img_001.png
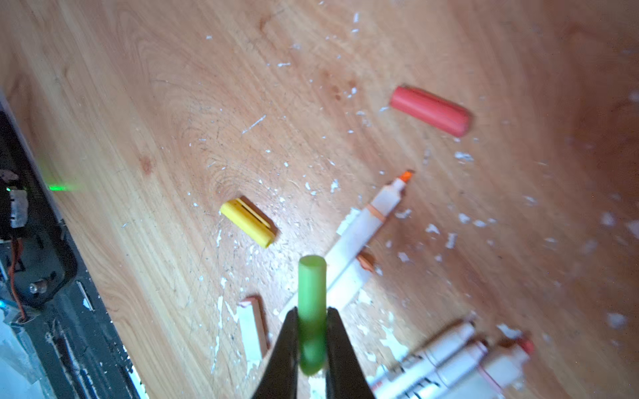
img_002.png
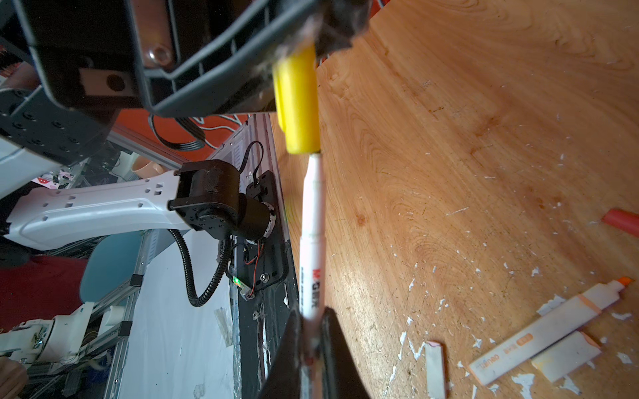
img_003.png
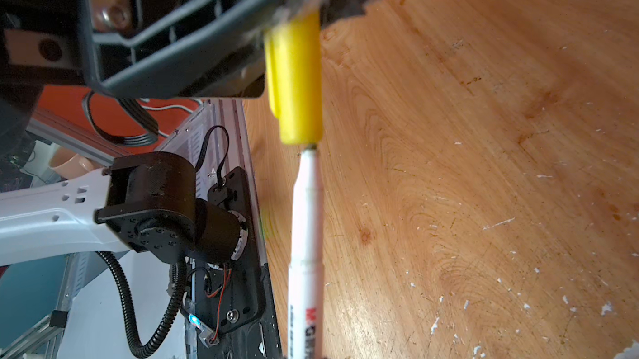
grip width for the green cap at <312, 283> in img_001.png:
11 mm
